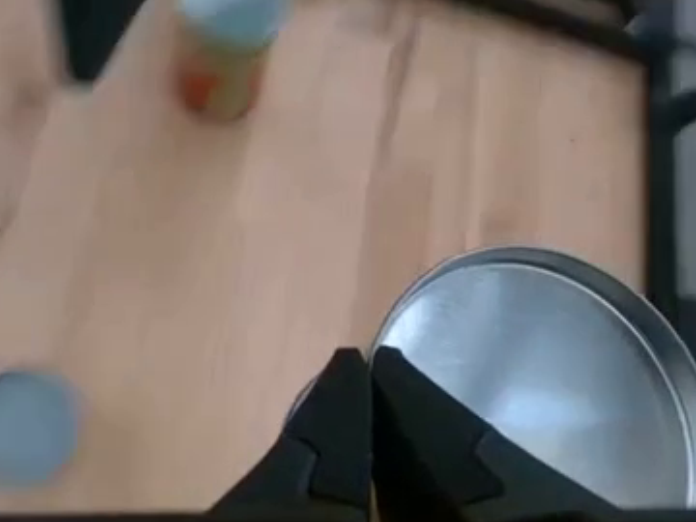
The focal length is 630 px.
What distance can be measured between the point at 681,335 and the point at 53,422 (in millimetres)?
448

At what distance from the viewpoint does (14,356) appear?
0.374m

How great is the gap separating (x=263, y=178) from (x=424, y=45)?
0.188 metres

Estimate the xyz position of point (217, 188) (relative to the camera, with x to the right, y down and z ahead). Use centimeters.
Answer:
(-9.3, -5.1, 44.4)

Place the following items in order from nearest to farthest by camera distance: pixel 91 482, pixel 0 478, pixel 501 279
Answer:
pixel 501 279
pixel 0 478
pixel 91 482

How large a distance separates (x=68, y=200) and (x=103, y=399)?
0.444 ft

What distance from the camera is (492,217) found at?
1.643ft

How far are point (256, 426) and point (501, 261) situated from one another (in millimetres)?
302

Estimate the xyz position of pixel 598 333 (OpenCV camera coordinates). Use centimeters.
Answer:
(5.4, 1.6, 13.8)

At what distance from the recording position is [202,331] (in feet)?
1.350

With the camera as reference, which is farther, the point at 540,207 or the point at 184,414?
the point at 540,207

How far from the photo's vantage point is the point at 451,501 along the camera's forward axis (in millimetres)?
61

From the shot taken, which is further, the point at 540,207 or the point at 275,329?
the point at 540,207

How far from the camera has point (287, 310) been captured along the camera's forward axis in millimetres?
432

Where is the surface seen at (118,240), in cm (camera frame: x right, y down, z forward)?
(-15.4, -1.4, 41.3)

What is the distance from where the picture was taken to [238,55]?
381 millimetres

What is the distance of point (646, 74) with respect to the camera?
1.927 feet

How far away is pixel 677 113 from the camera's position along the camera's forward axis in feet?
1.823

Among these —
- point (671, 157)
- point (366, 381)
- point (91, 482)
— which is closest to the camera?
point (366, 381)

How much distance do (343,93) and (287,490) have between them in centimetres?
46.3

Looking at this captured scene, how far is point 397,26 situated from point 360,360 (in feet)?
1.589

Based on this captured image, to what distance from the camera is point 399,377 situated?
8.8cm
